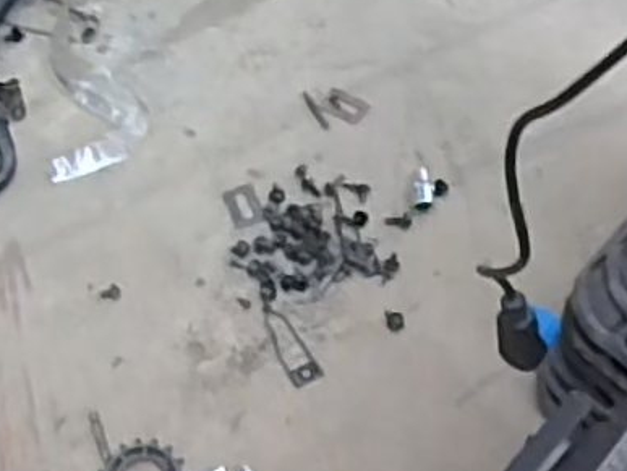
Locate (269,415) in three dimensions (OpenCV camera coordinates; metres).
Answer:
(-0.034, 0.140, 0.807)

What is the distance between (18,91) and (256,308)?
314mm

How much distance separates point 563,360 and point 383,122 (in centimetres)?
31.5

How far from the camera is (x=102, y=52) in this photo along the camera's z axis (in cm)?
101.7

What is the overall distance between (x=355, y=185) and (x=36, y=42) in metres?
0.36

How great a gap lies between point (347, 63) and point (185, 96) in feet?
0.53

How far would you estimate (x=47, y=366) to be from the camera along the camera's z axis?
82.9 cm

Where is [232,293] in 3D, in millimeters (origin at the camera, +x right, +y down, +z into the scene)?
(-68, 49, 863)

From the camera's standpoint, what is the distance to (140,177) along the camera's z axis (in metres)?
0.94

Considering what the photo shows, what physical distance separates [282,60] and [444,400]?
0.38 metres

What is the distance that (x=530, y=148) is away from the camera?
0.96 metres

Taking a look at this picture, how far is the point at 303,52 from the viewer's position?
1.02m

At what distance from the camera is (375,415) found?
0.81 metres

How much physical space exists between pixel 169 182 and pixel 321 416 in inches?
10.40

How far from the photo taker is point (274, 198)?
3.005ft

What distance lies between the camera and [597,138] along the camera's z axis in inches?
37.92

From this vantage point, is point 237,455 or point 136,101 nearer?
point 237,455

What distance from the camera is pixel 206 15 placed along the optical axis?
104.9 cm

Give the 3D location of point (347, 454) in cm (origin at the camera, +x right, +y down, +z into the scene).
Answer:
(2.6, 16.7, 79.1)
